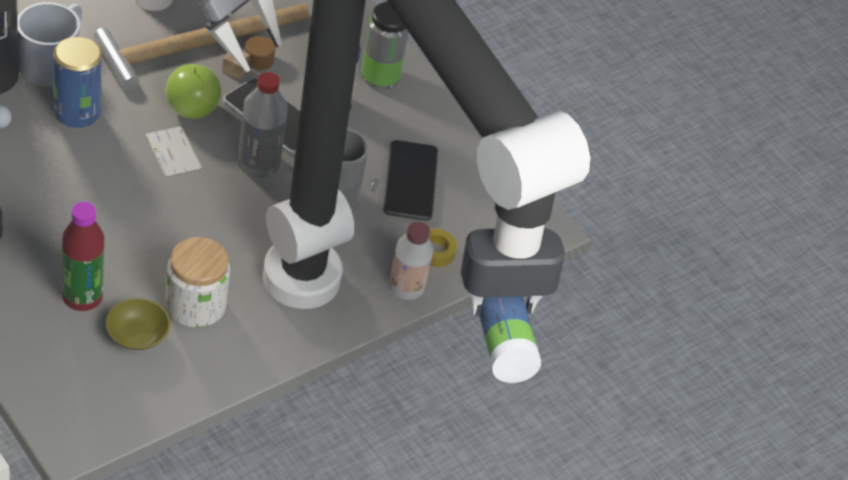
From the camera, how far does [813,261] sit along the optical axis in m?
3.72

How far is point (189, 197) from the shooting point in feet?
8.49

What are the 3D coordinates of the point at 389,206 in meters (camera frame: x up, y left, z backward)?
(0.047, 0.049, -2.622)

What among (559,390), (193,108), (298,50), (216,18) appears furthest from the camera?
(559,390)

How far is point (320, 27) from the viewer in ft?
7.07

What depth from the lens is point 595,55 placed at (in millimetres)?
4033

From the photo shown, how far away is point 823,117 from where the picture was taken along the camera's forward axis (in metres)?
4.01

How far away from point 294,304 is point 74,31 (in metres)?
0.56

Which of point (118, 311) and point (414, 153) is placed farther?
point (414, 153)

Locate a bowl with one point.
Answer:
(138,323)

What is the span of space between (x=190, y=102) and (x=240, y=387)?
470 mm

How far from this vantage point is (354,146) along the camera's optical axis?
2.58 m

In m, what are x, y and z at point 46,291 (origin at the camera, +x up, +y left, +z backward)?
(-0.068, 0.496, -2.443)

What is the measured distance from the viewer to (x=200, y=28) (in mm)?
2817

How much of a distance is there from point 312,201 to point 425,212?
0.30 meters

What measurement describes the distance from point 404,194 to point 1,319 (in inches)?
23.41

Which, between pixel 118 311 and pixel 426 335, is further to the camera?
pixel 426 335

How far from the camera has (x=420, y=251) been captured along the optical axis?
96.90 inches

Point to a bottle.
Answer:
[263,128]
